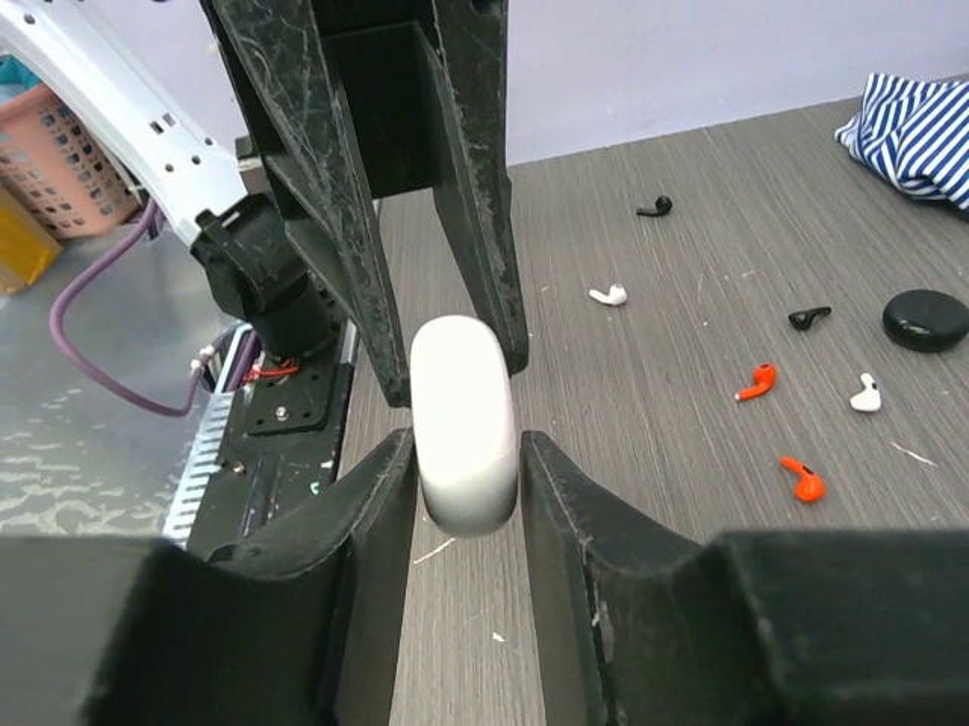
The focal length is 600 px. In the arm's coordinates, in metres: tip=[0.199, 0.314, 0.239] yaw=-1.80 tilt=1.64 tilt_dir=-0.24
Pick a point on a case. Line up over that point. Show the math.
Case: pixel (467, 409)
Going straight down, the gripper lands at: (467, 440)
Gap right in the picture ≈ 0.005 m
Gap up in the picture ≈ -0.016 m, after correcting for the viewing angle (in raw pixels, the point is above the landing spot)
Picture right, in the arm's axes = (cos(yaw), sin(yaw)) = (cos(-1.80), sin(-1.80)) = (-0.227, -0.974)
Picture up, in the arm's axes = (-sin(yaw), cos(yaw)) = (0.974, -0.227)
Move = gap right × picture right + gap up × picture up = 0.005 × (-0.227, -0.974) + (-0.016) × (0.974, -0.227) = (-0.017, -0.001) m
Goal = tip + move = (0.199, 0.314) + (-0.017, -0.001) = (0.182, 0.313) m
Distance to move = √((-0.017)² + (-0.001)²) = 0.017 m
Lined up to begin with (within 0.02 m)? 0.017 < 0.02, so yes
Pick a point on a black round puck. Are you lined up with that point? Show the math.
Black round puck: pixel (925, 319)
Going straight down, the gripper lands at: (467, 440)
Gap right in the picture ≈ 0.275 m
Gap up in the picture ≈ 0.205 m
Picture right, in the arm's axes = (cos(yaw), sin(yaw)) = (cos(-1.80), sin(-1.80)) = (-0.227, -0.974)
Picture up, in the arm's axes = (-sin(yaw), cos(yaw)) = (0.974, -0.227)
Move = gap right × picture right + gap up × picture up = 0.275 × (-0.227, -0.974) + 0.205 × (0.974, -0.227) = (0.137, -0.314) m
Goal = tip + move = (0.199, 0.314) + (0.137, -0.314) = (0.336, 0.000) m
Distance to move = √(0.137² + (-0.314)²) = 0.343 m
Lined up (within 0.02 m)? 0.343 ≥ 0.02, so no
